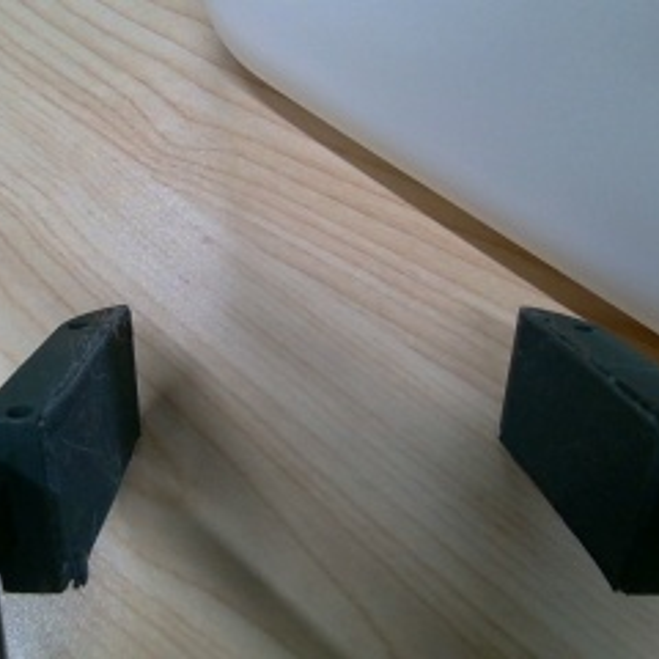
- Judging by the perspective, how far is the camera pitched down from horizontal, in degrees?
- 61 degrees.
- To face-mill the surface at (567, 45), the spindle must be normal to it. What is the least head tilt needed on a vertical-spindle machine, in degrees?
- 89 degrees.
